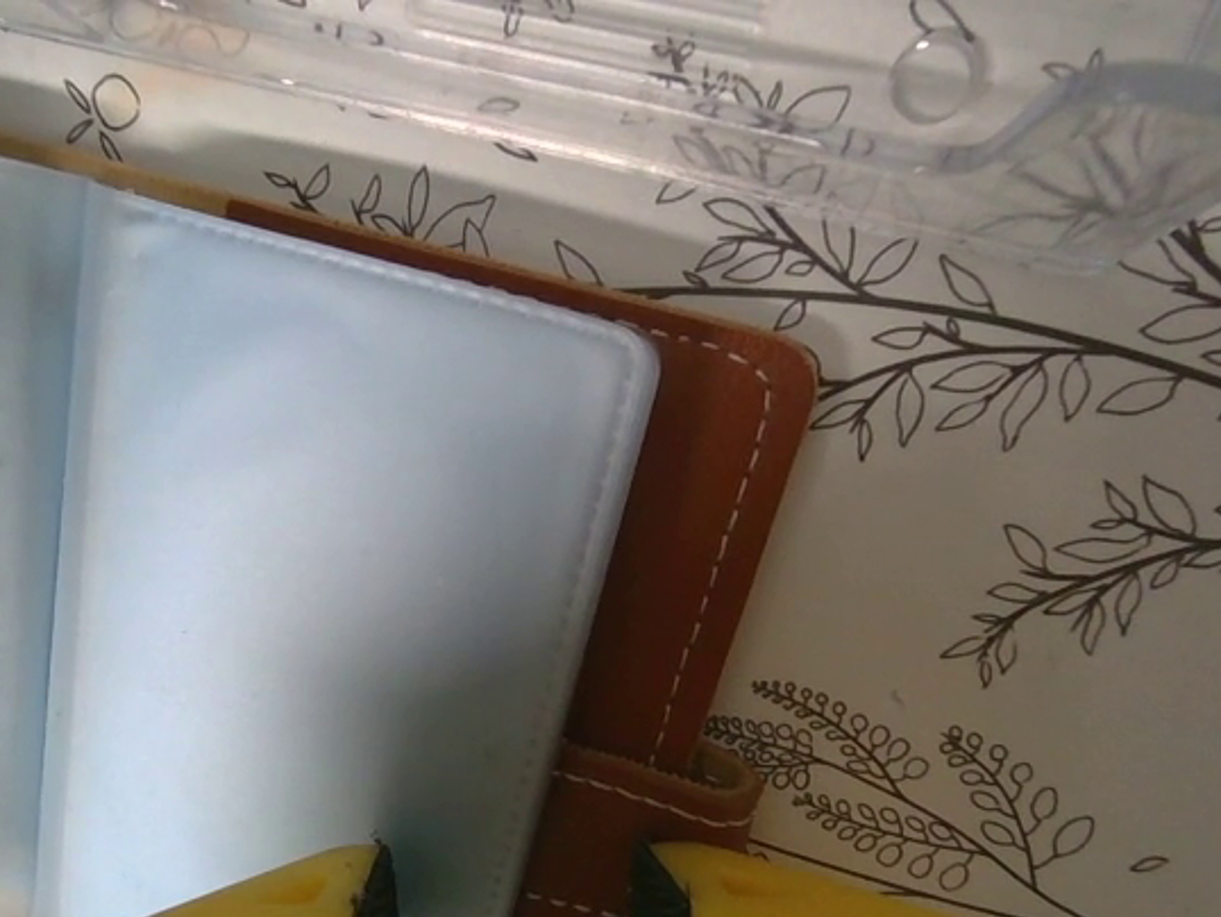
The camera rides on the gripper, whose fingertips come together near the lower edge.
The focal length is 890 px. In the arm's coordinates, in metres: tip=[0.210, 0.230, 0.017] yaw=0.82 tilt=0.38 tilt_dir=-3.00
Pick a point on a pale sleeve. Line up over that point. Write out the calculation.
Pale sleeve: at (346, 591)
Where the gripper would land: (521, 881)
Error right in the picture ≈ -0.015 m
Error up in the picture ≈ 0.032 m
Picture right, in the arm's axes = (cos(yaw), sin(yaw)) = (cos(0.82), sin(0.82)) = (0.682, 0.731)
Picture up, in the arm's axes = (-sin(yaw), cos(yaw)) = (-0.731, 0.682)
Move = error right × picture right + error up × picture up = -0.015 × (0.682, 0.731) + 0.032 × (-0.731, 0.682) = (-0.034, 0.011) m
New position = tip + move = (0.210, 0.230) + (-0.034, 0.011) = (0.176, 0.241) m
Length of the move = √((-0.034)² + 0.011²) = 0.036 m
Lined up already (within 0.02 m)? 0.036 ≥ 0.02, so no
